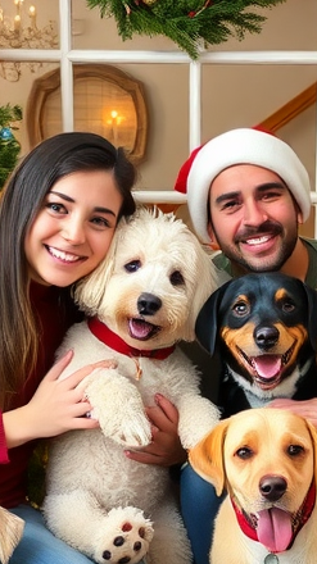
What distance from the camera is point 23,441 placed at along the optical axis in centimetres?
191

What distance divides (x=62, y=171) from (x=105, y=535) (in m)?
0.72

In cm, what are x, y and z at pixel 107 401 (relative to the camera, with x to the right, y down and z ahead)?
(-10, 23, 183)

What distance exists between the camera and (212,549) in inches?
73.5

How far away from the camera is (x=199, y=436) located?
1.89 metres

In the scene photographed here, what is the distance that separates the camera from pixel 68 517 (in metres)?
1.94

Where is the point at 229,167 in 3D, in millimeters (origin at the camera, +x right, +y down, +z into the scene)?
(168, -272, 2297)

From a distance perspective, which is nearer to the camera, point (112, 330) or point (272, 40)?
point (112, 330)

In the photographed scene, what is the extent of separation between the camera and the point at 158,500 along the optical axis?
2.08 meters

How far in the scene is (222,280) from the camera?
7.17ft

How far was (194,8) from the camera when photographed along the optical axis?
288 cm

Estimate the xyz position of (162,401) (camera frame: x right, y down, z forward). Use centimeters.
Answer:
(1, 25, 198)

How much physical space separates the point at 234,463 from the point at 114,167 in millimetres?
674

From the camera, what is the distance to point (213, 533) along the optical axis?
1.95 m

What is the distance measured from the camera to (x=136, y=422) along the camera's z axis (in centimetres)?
182

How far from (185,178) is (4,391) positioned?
90cm

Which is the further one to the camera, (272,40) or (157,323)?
(272,40)

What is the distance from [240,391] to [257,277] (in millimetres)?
258

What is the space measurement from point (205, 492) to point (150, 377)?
0.27 meters

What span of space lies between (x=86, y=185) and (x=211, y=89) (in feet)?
13.7

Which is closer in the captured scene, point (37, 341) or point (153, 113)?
point (37, 341)
